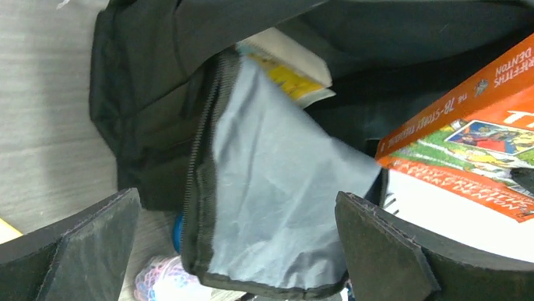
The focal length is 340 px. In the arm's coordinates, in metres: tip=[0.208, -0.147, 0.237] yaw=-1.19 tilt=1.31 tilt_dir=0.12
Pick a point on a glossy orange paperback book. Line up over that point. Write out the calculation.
Glossy orange paperback book: at (495, 128)
Spot straight below the gripper: (63, 231)
Error right in the picture ≈ 0.115 m
Error up in the picture ≈ 0.041 m
Picture right, in the arm's axes = (cos(yaw), sin(yaw)) = (cos(-1.19), sin(-1.19)) = (0.372, -0.928)
Picture up, in the arm's axes = (-sin(yaw), cos(yaw)) = (0.928, 0.372)
Move = error right × picture right + error up × picture up = 0.115 × (0.372, -0.928) + 0.041 × (0.928, 0.372) = (0.081, -0.091) m
Target = tip + move = (0.208, -0.147) + (0.081, -0.091) = (0.289, -0.238) m
Distance to move = √(0.081² + (-0.091)²) = 0.122 m
Lined up already (within 0.02 m)? 0.122 ≥ 0.02, so no
